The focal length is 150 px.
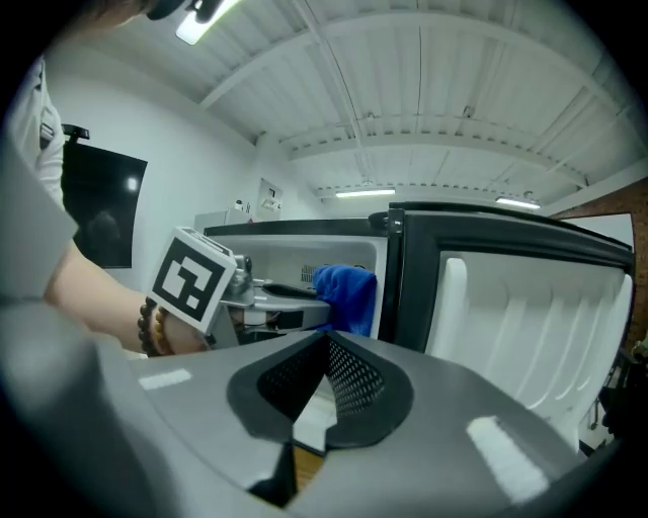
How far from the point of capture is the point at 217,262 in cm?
10.6

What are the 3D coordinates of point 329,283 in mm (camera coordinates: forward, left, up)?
(186, -3, -35)

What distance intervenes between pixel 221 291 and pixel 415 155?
2.975 meters

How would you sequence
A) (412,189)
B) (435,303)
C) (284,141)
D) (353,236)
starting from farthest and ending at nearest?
(412,189)
(284,141)
(353,236)
(435,303)

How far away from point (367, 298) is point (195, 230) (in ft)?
5.826

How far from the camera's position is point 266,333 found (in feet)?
0.448

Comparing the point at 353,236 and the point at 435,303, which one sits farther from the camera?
the point at 353,236

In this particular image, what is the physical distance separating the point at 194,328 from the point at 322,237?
16.5 centimetres

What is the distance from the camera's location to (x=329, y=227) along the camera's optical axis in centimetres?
18.9

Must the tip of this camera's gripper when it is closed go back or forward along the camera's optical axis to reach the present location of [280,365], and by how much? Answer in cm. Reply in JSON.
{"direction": "back", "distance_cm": 4.6}

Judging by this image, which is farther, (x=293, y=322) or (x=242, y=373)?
(x=293, y=322)

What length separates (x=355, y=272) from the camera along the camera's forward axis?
0.562 ft

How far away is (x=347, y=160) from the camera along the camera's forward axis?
2.500 meters

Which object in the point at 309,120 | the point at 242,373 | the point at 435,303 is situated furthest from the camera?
the point at 309,120

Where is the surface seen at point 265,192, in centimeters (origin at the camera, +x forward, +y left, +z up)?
(199.0, 86.2, 89.0)

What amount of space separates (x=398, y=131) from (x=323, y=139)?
1094 millimetres

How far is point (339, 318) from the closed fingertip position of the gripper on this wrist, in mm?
74

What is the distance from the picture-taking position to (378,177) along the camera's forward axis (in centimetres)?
297.8

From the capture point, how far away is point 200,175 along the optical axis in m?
1.263

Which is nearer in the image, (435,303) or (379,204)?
(435,303)

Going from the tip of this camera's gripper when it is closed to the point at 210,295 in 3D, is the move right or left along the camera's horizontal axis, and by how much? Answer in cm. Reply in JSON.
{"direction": "left", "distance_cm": 8.5}

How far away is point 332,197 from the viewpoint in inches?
154.72

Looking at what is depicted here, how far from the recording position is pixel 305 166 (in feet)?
9.148

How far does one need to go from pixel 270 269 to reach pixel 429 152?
280.5cm

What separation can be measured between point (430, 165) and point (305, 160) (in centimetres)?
223.6

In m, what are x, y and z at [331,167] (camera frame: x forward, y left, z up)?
(2.789, -0.094, 1.751)

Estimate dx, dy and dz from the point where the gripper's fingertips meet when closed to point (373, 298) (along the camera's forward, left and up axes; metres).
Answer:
(0.056, -0.058, 0.005)
